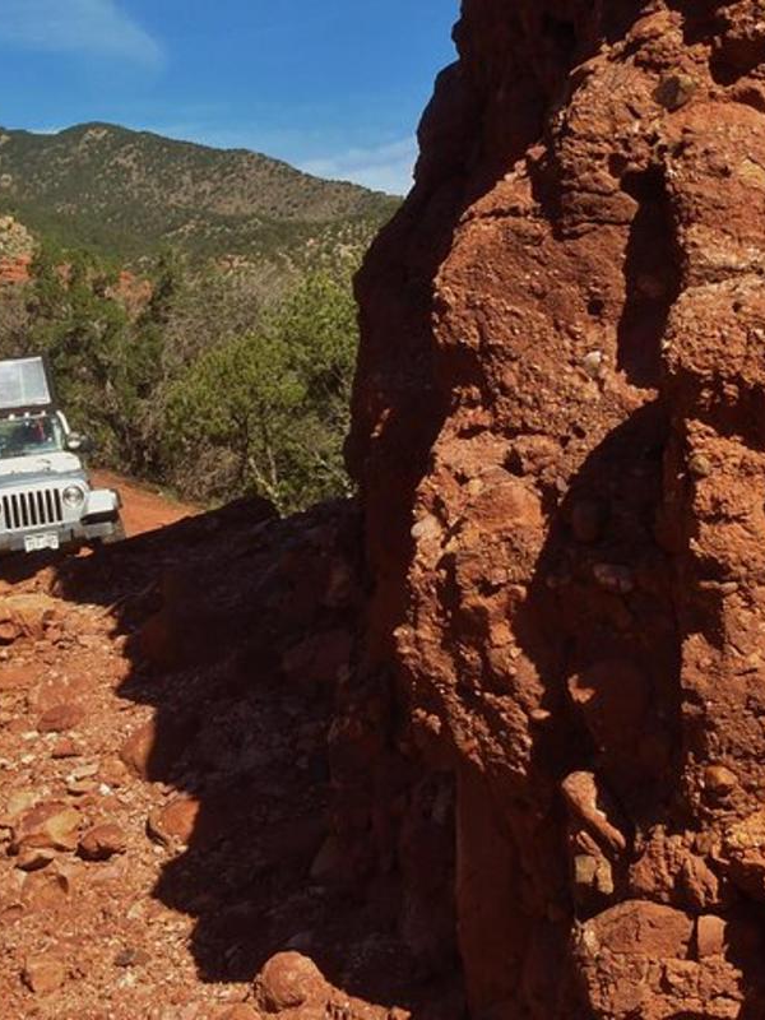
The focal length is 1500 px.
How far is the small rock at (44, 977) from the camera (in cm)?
568.8
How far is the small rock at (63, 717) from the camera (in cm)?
762.1
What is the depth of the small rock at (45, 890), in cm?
628.1
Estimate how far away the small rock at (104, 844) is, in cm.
644.9
